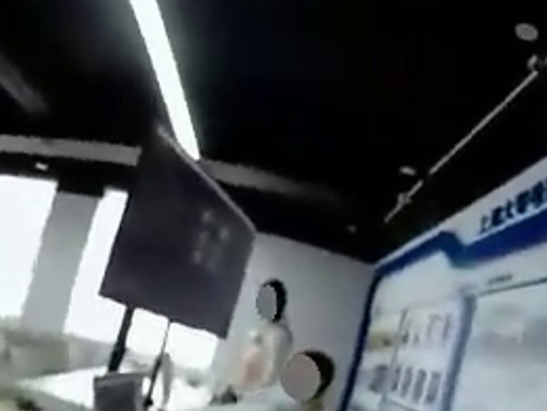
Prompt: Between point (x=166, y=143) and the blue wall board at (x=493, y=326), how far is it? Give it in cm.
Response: 190.5 cm

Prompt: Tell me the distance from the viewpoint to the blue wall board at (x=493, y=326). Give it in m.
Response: 2.046 m

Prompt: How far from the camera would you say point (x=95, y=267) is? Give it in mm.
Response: 4493 mm

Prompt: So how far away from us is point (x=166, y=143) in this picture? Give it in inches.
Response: 34.9 in

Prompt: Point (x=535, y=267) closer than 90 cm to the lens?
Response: no

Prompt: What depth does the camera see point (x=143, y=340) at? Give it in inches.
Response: 159.2 in

